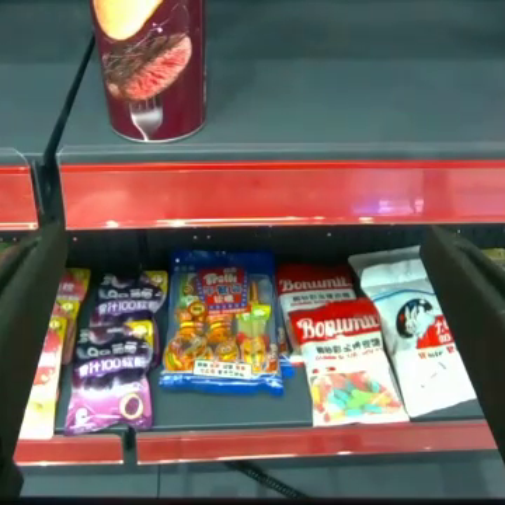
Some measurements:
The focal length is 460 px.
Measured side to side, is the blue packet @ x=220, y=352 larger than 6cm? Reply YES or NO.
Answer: YES.
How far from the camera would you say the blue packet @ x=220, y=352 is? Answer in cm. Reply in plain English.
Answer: The scene depth at the blue packet @ x=220, y=352 is 61.9cm.
